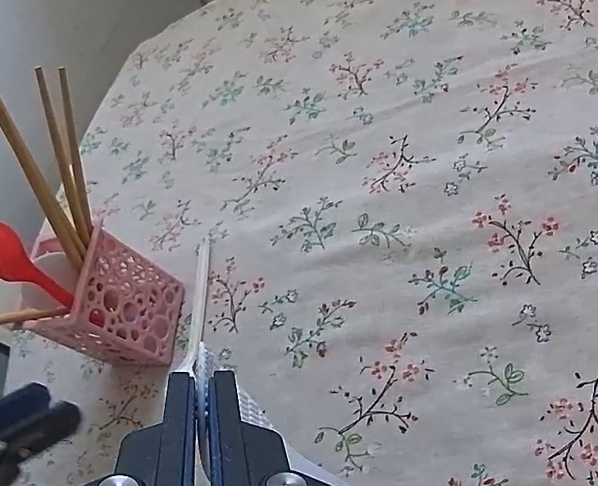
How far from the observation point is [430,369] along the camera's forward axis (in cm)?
27.2

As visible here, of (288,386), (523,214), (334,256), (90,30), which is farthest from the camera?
(90,30)

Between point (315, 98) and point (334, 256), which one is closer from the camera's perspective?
point (334, 256)

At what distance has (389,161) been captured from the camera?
0.361 m

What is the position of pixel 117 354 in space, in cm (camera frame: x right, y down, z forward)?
(-13.3, 8.3, 35.1)

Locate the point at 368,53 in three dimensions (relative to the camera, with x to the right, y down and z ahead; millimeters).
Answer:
(67, -167, 427)

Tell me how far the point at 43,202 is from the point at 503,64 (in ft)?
1.109

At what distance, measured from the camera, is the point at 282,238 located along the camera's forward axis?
1.206 feet

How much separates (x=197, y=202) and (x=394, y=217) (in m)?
0.190

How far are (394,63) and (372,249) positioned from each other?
17.7cm

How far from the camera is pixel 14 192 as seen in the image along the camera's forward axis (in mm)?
625

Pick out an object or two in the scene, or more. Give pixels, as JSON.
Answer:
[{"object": "white rice paddle", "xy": [255, 415]}]

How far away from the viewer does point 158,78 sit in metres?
0.587

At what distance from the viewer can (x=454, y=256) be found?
0.977ft

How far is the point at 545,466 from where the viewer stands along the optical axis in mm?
215

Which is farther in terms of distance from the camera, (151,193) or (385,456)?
(151,193)

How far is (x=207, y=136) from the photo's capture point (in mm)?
480

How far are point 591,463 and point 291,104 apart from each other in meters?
0.366
